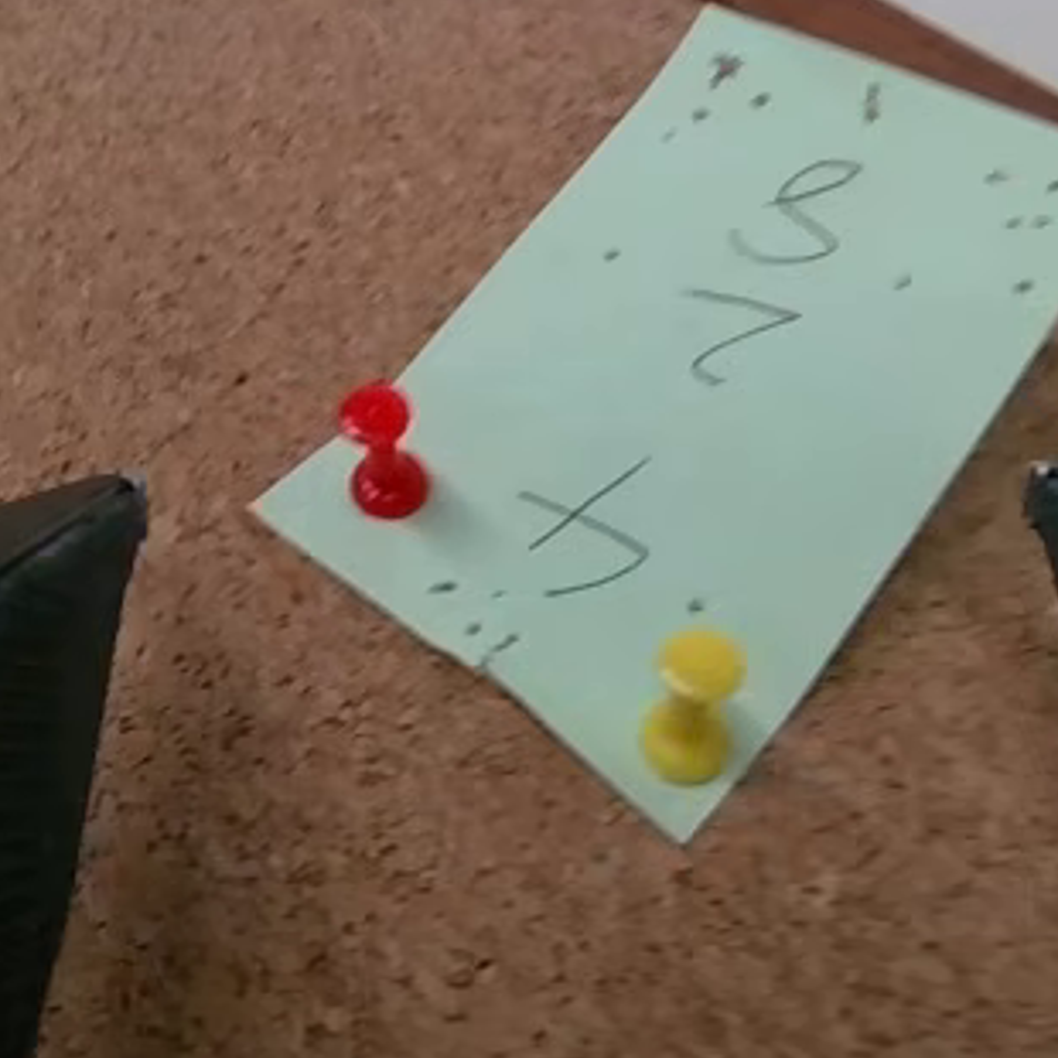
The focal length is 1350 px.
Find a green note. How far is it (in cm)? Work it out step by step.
Location: (745, 377)
Opposite edges: (540, 215), (930, 515)
Apparent span = sqrt((930 - 540)**2 + (515 - 215)**2) = 492 px
Real span ~ 5.1 cm
Distance = focal length * real span / apparent span = 1350 * 5.1 / 492 = 14.0 cm
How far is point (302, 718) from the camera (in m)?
0.114
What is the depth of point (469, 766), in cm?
11.1
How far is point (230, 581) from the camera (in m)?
0.123
